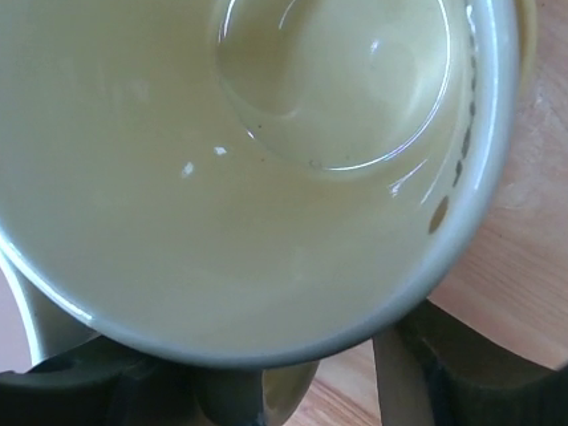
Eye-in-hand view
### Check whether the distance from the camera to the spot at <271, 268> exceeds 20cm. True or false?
False

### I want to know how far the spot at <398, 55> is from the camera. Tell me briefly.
13.8cm or so.

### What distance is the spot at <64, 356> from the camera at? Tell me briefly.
Looks like 8.1cm.

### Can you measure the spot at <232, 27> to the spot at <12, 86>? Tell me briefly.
About 7.4cm.

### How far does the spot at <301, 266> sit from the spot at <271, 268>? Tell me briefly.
~0.6cm

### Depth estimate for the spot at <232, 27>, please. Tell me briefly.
The camera is 14.4cm from the spot at <232, 27>.

